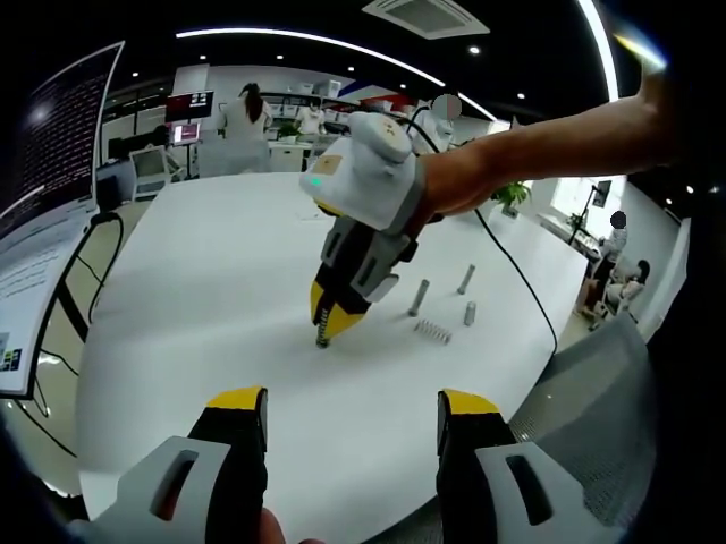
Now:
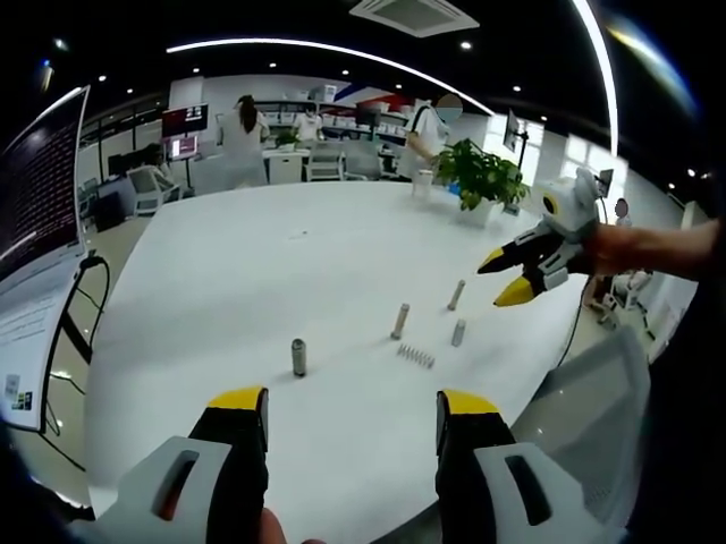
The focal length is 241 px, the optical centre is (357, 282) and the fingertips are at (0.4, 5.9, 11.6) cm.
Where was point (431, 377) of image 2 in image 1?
[447, 352]
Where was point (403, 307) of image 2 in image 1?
[423, 283]
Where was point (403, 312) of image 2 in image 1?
[423, 287]
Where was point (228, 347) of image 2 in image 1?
[238, 318]
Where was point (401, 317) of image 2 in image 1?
[420, 293]
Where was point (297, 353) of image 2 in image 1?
[323, 319]
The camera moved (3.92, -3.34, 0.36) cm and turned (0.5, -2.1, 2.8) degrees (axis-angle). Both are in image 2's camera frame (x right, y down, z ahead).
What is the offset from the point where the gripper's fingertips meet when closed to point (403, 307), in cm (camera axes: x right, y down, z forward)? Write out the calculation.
In image 1: (423, 283)
Lens distortion: small
With the camera's turn undone = (423, 283) rotated by (-0.5, 2.1, -2.8) degrees = (433, 282)
Shift in x = 433 - 403 = 30 px
Pixels from centre = 433 - 357 = 76 px
Depth = (focal length · move right - pixels from centre · move ahead) / shift = (241 · 3.92 - 76 · 0.36) / 30 = (944.72 - 27.36) / 30 = 917.36 / 30 = 30.6 cm
Right of the camera = (x - centre x) · depth / focal length = (403 - 357) · 30.6 / 241 = 5.8 cm
Down from the camera = (y - centre y) · depth / focal length = (307 - 282) · 30.6 / 241 = 3.2 cm
From the fingertips = (right, down, depth) - fingertips = (5.8, 3.2, 30.6) - (0.4, 5.9, 11.6) = (5.4, -2.7, 19.0) cm
Would closing now pinch that exact spot? no
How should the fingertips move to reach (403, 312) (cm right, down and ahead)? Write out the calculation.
In image 1: (423, 287)
Lens distortion: small
With the camera's turn undone = (423, 287) rotated by (-0.5, 2.1, -2.8) degrees = (433, 286)
Shift in x = 433 - 403 = 30 px
Pixels from centre = 433 - 357 = 76 px
Depth = (focal length · move right - pixels from centre · move ahead) / shift = (241 · 3.92 - 76 · 0.36) / 30 = (944.72 - 27.36) / 30 = 917.36 / 30 = 30.6 cm
Right of the camera = (x - centre x) · depth / focal length = (403 - 357) · 30.6 / 241 = 5.8 cm
Down from the camera = (y - centre y) · depth / focal length = (312 - 282) · 30.6 / 241 = 3.8 cm
From the fingertips = (right, down, depth) - fingertips = (5.8, 3.8, 30.6) - (0.4, 5.9, 11.6) = (5.4, -2.1, 19.0) cm
Would closing now pinch that exact spot? no
